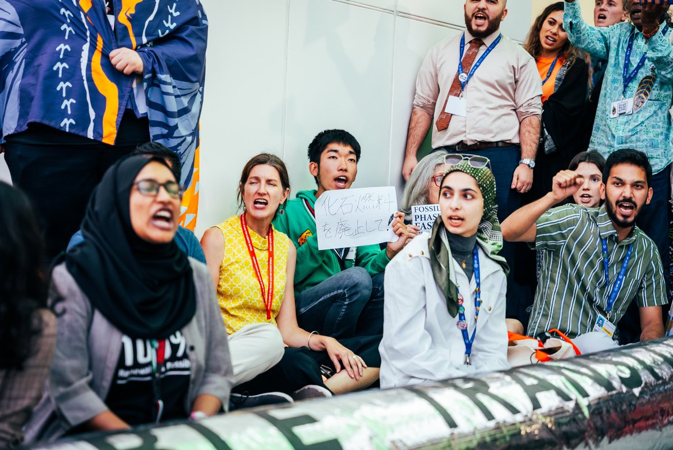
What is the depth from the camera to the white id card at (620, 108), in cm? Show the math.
Edges: (610, 110), (633, 105)
Real size parallel to the image plane ≈ 14.0 cm
Size in the image = sqrt((633 - 610)^2 + (110 - 105)^2) = 24 px
Focal length ≈ 750 px
Depth = focal length * real size / size in the image = 750 * 14.0 / 24 = 437.5 cm
